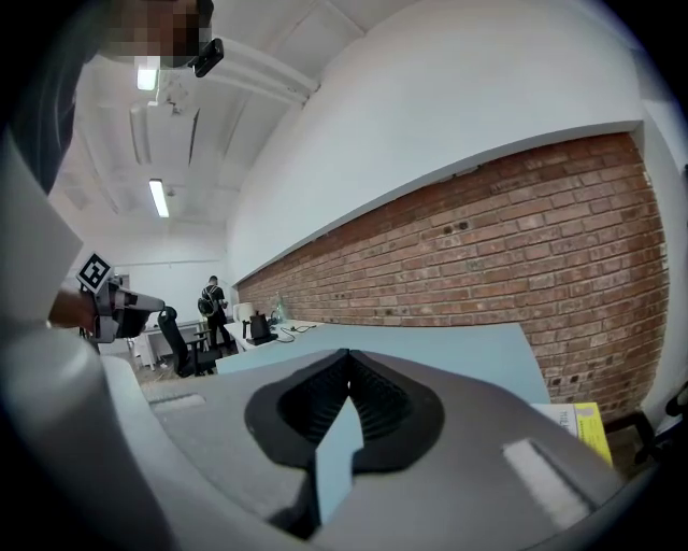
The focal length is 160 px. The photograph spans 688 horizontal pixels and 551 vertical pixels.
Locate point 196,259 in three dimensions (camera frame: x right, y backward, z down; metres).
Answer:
(-3.487, -2.934, -0.242)

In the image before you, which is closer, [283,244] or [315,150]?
[315,150]

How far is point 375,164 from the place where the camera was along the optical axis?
2.352ft

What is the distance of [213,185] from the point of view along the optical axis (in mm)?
2207

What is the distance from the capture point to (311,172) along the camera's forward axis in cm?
106.6

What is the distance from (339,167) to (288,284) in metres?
1.205

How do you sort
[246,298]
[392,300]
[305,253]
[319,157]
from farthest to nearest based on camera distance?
1. [246,298]
2. [305,253]
3. [319,157]
4. [392,300]

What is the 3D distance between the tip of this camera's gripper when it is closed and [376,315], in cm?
86.6

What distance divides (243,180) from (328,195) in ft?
8.024

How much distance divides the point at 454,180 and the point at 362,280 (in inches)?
28.06

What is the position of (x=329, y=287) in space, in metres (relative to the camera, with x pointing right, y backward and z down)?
(-0.143, -1.199, 0.128)

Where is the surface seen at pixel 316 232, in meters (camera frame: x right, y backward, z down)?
(-0.219, -1.085, -0.254)

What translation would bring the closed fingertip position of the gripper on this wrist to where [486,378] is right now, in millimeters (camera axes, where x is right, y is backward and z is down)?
(345, -180, 212)

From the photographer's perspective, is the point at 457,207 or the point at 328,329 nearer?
the point at 457,207

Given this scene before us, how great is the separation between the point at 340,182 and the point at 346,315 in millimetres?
847

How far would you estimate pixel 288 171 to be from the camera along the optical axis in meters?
1.290

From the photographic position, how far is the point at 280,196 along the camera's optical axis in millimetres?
1401

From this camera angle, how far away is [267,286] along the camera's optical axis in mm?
2069

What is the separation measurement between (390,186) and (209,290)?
3707 mm

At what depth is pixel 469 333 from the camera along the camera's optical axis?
21.69 inches

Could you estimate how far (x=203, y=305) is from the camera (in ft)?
8.479

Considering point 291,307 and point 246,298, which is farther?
point 246,298

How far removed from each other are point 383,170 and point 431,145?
243 millimetres

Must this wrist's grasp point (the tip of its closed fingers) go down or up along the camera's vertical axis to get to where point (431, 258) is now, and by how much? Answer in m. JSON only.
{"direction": "up", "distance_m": 0.107}

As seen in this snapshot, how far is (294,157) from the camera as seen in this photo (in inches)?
48.20

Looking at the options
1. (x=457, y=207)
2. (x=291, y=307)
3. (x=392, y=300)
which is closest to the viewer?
(x=457, y=207)

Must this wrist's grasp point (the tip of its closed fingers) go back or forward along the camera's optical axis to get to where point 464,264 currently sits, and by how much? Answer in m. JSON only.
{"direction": "forward", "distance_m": 0.505}
